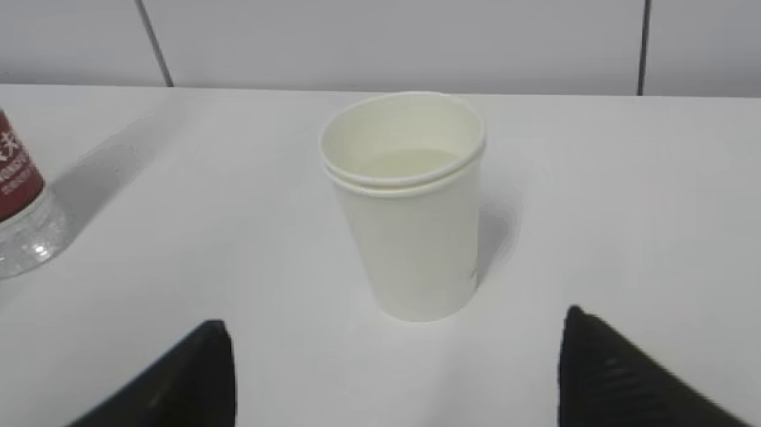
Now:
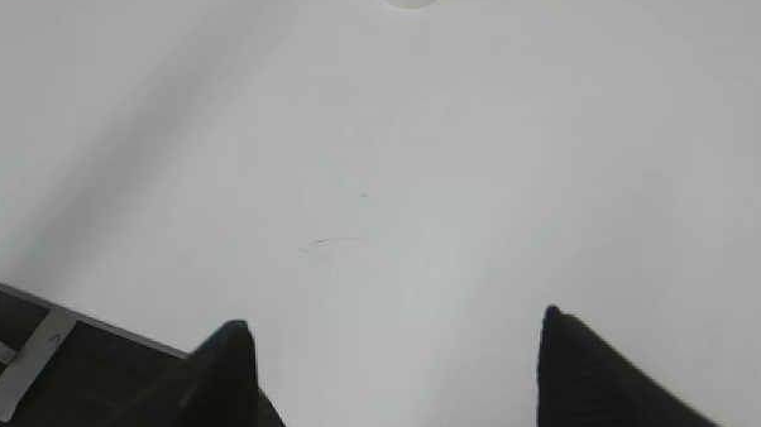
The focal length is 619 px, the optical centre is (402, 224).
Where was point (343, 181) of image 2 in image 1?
out of view
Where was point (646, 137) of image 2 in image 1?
out of view
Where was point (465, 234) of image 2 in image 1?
out of view
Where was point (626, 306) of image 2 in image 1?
out of view
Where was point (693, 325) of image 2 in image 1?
out of view
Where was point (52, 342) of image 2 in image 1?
out of view
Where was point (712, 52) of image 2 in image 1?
out of view
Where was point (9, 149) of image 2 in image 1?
out of view
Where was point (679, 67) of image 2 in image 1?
out of view
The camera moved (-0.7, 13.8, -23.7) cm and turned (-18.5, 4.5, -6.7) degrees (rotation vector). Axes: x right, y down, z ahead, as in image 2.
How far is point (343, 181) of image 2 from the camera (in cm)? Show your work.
In image 1: out of view, so can't triangulate
Depth by eye ~ 42.2 cm
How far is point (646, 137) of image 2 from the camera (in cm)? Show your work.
In image 1: out of view, so can't triangulate
Depth by eye ~ 43.8 cm
